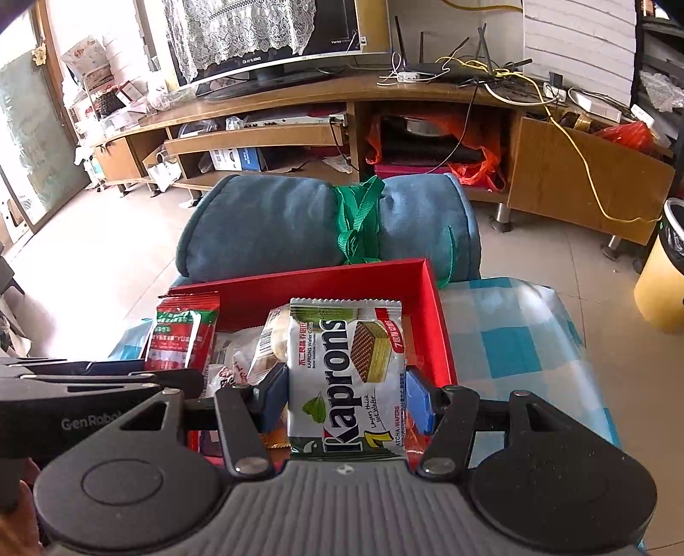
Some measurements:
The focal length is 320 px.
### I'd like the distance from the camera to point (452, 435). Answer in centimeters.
6.8 centimeters.

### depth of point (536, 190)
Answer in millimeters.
625 millimeters.

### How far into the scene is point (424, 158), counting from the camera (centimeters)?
75.2 centimeters.

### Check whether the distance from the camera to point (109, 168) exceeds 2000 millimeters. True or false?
False.

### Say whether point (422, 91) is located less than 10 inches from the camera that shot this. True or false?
False.

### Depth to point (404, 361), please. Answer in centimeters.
13.8 centimeters.

